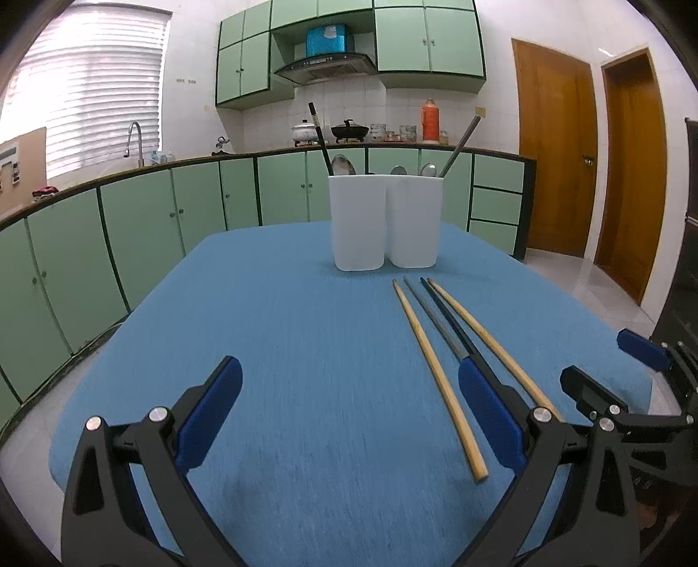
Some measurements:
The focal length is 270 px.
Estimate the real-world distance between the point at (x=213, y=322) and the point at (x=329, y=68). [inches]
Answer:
91.4
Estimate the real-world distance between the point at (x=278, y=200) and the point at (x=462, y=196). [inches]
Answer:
56.2
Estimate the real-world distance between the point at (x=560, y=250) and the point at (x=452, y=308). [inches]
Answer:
105.2
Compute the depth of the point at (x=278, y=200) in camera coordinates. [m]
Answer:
2.073
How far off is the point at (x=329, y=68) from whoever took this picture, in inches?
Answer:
65.6
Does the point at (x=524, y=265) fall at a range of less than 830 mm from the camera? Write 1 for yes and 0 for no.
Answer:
1
